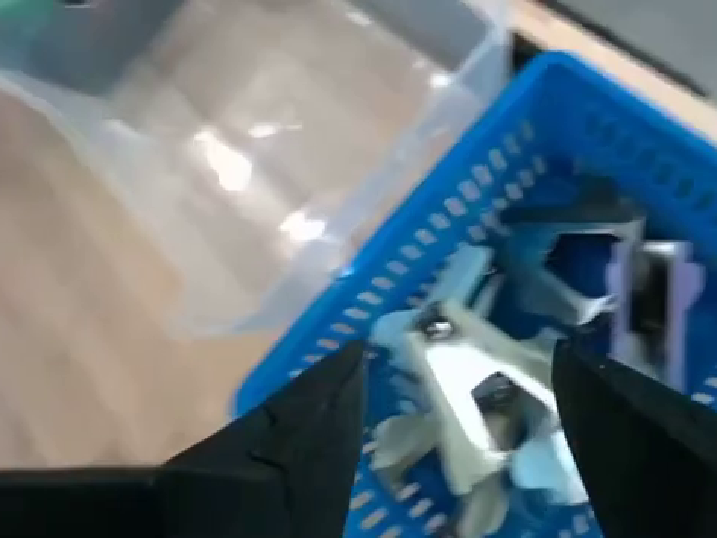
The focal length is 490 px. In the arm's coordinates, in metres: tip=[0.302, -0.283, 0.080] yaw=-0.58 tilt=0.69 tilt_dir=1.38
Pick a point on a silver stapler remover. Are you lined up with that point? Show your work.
Silver stapler remover: at (461, 379)
Where the gripper would land if it went straight down: (499, 371)
Error right in the picture ~ -0.011 m
Error up in the picture ~ -0.003 m
Picture right, in the arm's axes = (cos(yaw), sin(yaw)) = (cos(-0.58), sin(-0.58)) = (0.836, -0.548)
Picture up, in the arm's axes = (-sin(yaw), cos(yaw)) = (0.548, 0.836)
Move = error right * picture right + error up * picture up = -0.011 * (0.836, -0.548) + (-0.003) * (0.548, 0.836) = (-0.011, 0.004) m
Target = tip + move = (0.302, -0.283) + (-0.011, 0.004) = (0.291, -0.279) m
Length of the move = sqrt((-0.011)**2 + 0.004**2) = 0.012 m
Lined up (within 0.02 m)? 0.012 < 0.02, so yes
